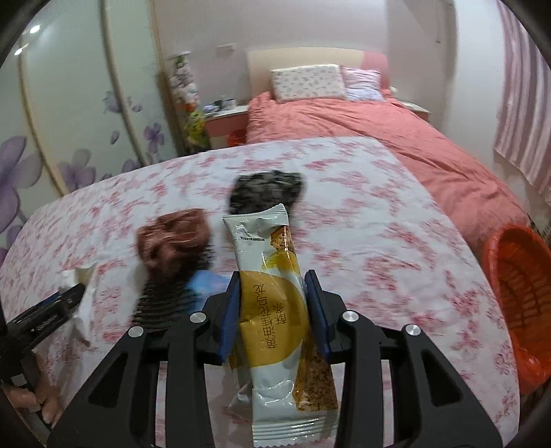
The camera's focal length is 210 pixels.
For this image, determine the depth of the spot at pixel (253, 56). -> approx. 1.55 m
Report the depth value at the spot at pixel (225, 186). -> approx. 0.30 m
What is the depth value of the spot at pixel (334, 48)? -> approx. 1.50 m
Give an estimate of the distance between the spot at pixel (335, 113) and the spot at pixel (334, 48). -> approx. 0.94 m
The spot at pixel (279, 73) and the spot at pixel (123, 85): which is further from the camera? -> the spot at pixel (279, 73)
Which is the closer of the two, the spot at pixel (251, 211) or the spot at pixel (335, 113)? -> the spot at pixel (251, 211)
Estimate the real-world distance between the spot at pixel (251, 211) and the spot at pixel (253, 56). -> approx. 2.09 m
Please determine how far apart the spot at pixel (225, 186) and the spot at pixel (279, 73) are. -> approx. 1.84 m
